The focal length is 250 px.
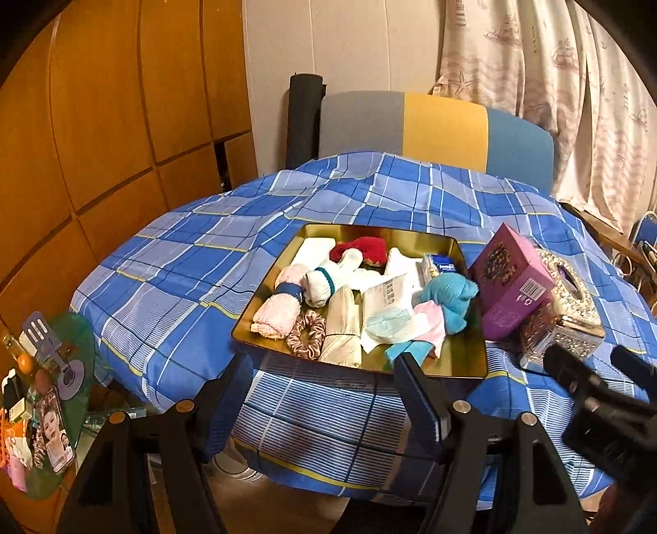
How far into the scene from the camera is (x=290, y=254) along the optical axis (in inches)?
16.33

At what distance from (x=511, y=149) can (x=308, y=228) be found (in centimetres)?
102.5

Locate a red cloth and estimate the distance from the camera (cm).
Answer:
[361,249], 39.7 cm

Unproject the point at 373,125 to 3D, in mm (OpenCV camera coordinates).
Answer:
(221, -704, 922)

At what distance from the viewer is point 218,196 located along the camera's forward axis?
0.805 m

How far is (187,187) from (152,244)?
0.510 m

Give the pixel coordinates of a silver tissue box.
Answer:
(567, 312)

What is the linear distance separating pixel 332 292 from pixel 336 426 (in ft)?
0.565

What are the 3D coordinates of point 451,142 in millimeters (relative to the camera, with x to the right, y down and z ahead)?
(541, -610, 838)

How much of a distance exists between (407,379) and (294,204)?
0.612 meters

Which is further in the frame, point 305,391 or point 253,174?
point 253,174

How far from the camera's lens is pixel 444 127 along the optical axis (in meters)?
0.820

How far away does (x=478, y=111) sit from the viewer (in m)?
0.738

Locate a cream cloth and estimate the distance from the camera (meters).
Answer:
(343, 329), 0.295 meters

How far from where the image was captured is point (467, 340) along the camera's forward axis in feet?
0.888

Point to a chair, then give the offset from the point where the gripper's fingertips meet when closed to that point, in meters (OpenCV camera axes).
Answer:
[435, 127], offset (0.478, -0.706, 0.704)

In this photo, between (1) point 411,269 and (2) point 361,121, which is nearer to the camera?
(1) point 411,269

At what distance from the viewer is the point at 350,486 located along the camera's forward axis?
0.193 m

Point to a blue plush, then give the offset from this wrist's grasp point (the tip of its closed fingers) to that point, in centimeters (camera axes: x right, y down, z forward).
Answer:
(450,298), offset (15.2, -2.1, 14.4)

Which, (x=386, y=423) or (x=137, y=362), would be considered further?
(x=137, y=362)

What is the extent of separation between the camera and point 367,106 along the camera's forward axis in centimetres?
89.6

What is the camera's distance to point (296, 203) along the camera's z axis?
0.655 meters

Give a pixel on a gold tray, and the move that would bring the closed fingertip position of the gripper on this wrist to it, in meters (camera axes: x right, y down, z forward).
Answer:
[460,366], offset (0.166, 0.060, 0.131)
